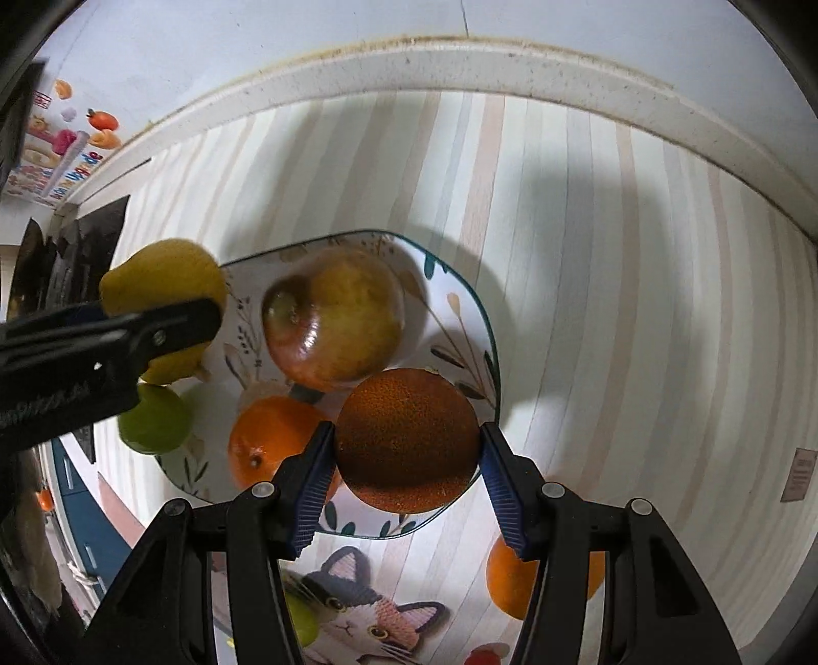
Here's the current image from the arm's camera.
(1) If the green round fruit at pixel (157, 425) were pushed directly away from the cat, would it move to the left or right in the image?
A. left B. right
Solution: A.
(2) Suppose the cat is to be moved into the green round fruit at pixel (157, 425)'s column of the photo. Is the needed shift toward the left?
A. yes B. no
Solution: A.
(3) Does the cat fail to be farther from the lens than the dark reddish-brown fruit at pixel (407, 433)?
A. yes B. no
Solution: B.
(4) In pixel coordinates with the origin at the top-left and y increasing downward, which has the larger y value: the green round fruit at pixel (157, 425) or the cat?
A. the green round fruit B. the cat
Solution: B.
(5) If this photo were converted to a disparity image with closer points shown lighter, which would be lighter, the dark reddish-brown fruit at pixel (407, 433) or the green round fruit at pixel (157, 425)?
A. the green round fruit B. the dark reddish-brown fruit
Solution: B.
